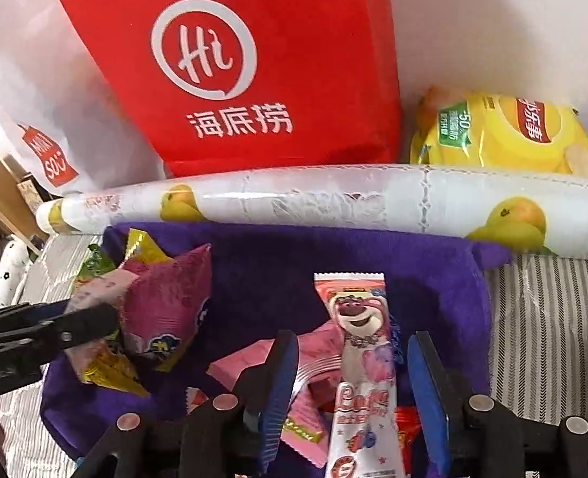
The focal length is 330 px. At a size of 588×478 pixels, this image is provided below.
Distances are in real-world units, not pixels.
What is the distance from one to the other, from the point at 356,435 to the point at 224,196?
185mm

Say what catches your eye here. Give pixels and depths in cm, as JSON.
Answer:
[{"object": "red bag", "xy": [261, 52], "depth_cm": 18.5}]

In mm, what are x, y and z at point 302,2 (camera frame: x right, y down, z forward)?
(-2, -132, 151)

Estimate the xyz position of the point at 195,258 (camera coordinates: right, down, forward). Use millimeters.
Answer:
(-66, 12, 213)

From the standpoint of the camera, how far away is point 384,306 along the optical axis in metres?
0.155

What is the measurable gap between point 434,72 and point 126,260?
12.57 inches

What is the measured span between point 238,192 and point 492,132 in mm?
201

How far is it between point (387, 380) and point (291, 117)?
18.1cm

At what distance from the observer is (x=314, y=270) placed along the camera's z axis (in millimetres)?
236

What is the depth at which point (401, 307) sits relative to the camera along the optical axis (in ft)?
0.668

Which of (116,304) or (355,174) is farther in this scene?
(355,174)

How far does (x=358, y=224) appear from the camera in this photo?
21.4 centimetres

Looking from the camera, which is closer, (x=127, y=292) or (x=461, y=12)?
(x=127, y=292)

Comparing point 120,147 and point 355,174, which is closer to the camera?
point 355,174

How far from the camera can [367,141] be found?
0.227 m

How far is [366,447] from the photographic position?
105 mm

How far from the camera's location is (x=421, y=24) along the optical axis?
0.236 meters

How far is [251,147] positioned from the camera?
264 millimetres
